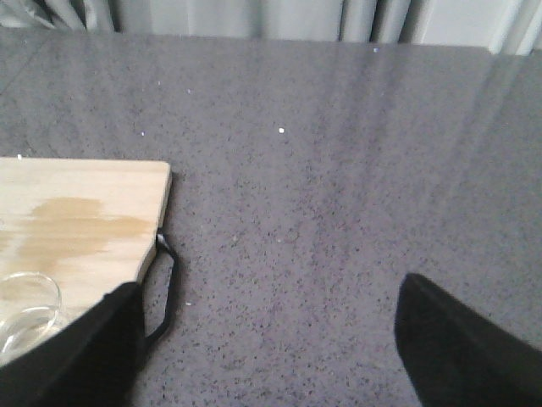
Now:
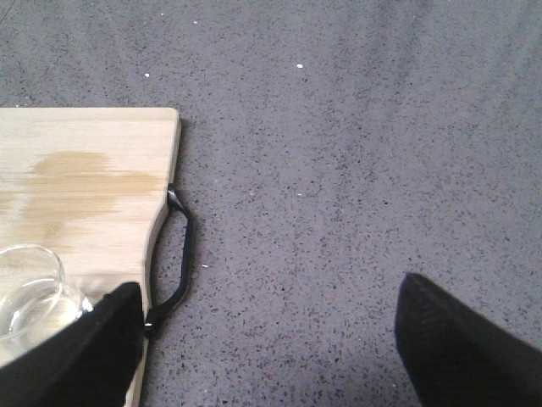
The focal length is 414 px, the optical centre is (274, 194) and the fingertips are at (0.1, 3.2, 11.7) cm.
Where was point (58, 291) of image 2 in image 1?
[50, 320]
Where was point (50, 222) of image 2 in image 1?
[44, 260]
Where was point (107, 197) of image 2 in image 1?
[100, 239]
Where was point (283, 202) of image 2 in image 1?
[263, 247]
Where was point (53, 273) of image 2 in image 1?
[49, 302]
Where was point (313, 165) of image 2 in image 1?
[292, 215]
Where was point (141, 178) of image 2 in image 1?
[133, 222]
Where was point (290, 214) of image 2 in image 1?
[270, 257]
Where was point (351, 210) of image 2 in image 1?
[325, 255]
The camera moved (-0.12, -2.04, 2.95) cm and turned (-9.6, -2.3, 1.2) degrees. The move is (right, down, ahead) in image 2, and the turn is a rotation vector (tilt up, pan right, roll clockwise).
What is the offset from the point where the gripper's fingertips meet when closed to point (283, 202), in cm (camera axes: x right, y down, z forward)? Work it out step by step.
In image 1: (263, 247)
Lens distortion: small
Without the rotation = (263, 247) rotated by (9.6, 2.3, -1.2) degrees = (280, 177)
Shift in y = 177 − 202 = -25 px
Pixels from centre = 177 − 194 = -17 px
Depth = (focal length × move down − pixels from centre × move ahead) / shift = (414 × (-2.04) − (-17) × 2.95) / (-25) = (-844.56 − (-50.15)) / (-25) = -794.41 / (-25) = 31.8 cm
Right of the camera = (x − centre x) × depth / focal length = (283 − 274) × 31.8 / 414 = 0.7 cm
Down from the camera = (y − centre y) × depth / focal length = (202 − 194) × 31.8 / 414 = 0.6 cm
From the fingertips = (right, down, depth) − fingertips = (0.7, 0.6, 31.8) − (0.1, 3.2, 11.7) = (0.6, -2.6, 20.1) cm
If I closed now, would that point be between the fingertips? no
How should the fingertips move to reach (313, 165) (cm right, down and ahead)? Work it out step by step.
In image 1: (292, 215)
Lens distortion: small
Without the rotation = (292, 215) rotated by (9.6, 2.3, -1.2) degrees = (309, 145)
Shift in y = 145 − 165 = -20 px
Pixels from centre = 145 − 194 = -49 px
Depth = (focal length × move down − pixels from centre × move ahead) / shift = (414 × (-2.04) − (-49) × 2.95) / (-20) = (-844.56 − (-144.55)) / (-20) = -700.01 / (-20) = 35.0 cm
Right of the camera = (x − centre x) × depth / focal length = (313 − 274) × 35.0 / 414 = 3.3 cm
Down from the camera = (y − centre y) × depth / focal length = (165 − 194) × 35.0 / 414 = -2.5 cm
From the fingertips = (right, down, depth) − fingertips = (3.3, -2.5, 35.0) − (0.1, 3.2, 11.7) = (3.2, -5.7, 23.3) cm
If I closed now, would that point be between the fingertips? no
